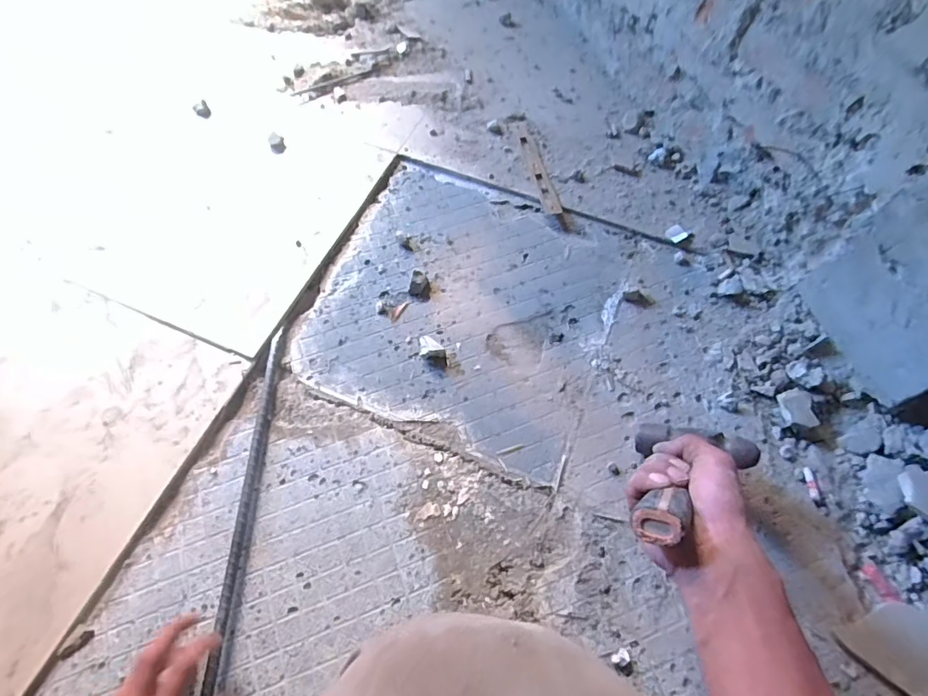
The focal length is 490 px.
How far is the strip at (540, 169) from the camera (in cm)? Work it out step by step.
Edges: (517, 121), (556, 217)
Actual size ≈ 16.2 cm
Size in pixels = √((556 − 517)² + (217 − 121)²) = 104 px
Distance = focal length × actual size / size in pixels = 490 × 16.2 / 104 = 76.3 cm
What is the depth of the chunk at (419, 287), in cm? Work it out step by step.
Edges: (419, 270), (419, 300)
Actual size ≈ 4.0 cm
Size in pixels = 300 − 270 = 30 px
Distance = focal length × actual size / size in pixels = 490 × 4.0 / 30 = 65.3 cm
